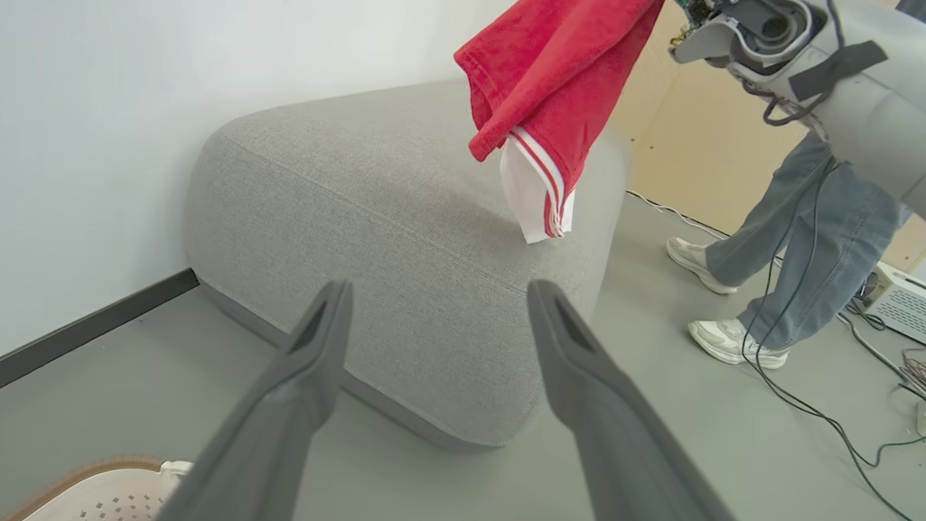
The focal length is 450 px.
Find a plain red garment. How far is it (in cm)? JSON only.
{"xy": [547, 61], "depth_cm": 38.6}
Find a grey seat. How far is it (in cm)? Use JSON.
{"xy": [342, 190], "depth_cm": 52.4}
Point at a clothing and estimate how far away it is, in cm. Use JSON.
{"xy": [735, 254], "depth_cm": 117.4}
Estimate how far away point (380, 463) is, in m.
0.59
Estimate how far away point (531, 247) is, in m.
0.50
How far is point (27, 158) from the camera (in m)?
0.45
